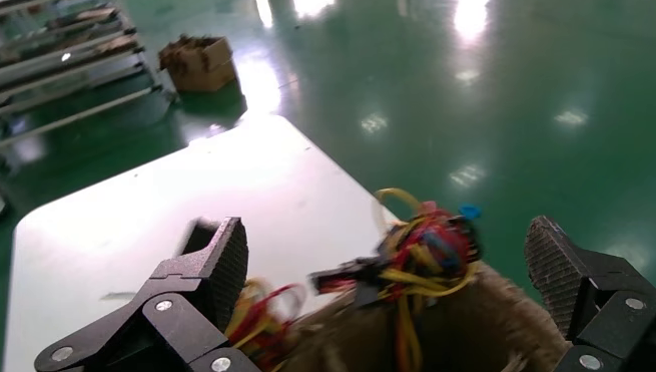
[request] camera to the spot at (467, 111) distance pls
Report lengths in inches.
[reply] 79.8
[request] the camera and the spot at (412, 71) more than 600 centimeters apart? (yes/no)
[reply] No
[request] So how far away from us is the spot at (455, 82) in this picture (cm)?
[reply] 227.3
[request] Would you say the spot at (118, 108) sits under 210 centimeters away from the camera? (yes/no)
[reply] No
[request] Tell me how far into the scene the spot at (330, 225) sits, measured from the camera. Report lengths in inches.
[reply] 27.0
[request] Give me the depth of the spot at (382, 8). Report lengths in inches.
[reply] 136.5
